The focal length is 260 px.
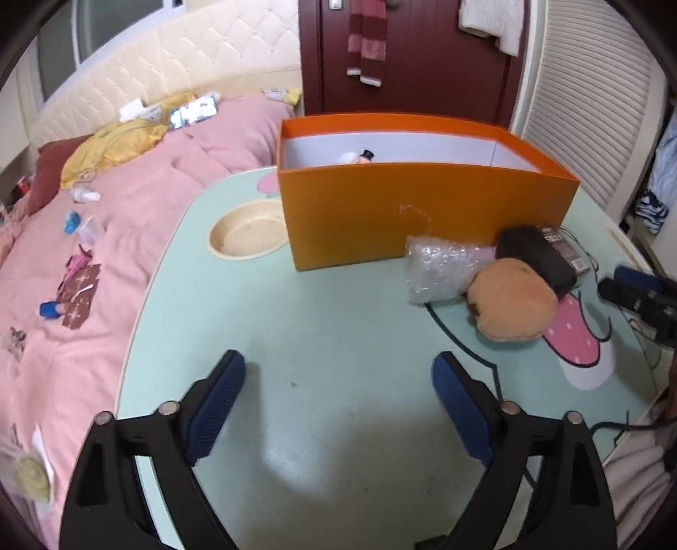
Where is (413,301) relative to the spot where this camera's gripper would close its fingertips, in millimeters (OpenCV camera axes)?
(43, -25, 11)

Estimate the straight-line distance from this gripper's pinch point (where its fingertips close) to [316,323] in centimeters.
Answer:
1.8

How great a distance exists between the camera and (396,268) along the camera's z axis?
0.534 ft

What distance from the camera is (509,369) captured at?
0.111m

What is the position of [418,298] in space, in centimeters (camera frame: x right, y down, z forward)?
(4.4, 0.8, 13.6)

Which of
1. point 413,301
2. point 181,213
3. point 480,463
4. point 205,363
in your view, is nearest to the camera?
point 480,463

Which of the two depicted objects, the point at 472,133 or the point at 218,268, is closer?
the point at 218,268

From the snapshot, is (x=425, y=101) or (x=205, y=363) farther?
(x=425, y=101)

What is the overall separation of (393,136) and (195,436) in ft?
0.862

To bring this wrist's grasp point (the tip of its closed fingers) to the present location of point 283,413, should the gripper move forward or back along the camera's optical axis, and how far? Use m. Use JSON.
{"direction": "back", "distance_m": 0.025}

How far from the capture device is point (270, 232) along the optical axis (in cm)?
21.2

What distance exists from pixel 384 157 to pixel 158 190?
37.4cm

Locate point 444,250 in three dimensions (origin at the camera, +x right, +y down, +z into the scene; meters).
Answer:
(0.056, -0.017, 0.125)

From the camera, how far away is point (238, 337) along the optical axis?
13.3 centimetres

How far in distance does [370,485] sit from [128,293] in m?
0.286

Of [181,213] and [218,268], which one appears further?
[181,213]

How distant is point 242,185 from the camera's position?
25.0 cm

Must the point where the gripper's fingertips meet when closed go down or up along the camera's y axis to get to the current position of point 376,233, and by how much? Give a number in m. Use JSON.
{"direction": "up", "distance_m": 0.064}

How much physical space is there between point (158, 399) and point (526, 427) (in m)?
0.162

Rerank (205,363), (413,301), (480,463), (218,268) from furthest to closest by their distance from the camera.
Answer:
(218,268) > (413,301) > (205,363) > (480,463)

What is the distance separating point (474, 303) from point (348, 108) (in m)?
0.895

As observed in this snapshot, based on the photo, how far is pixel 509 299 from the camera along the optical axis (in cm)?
10.7

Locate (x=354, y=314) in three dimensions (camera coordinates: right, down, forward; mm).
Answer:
(10, 17, 141)

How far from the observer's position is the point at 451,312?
139mm

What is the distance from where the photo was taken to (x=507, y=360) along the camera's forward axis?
11.5 centimetres

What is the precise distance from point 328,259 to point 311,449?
0.107 m

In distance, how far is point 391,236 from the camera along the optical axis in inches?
5.98
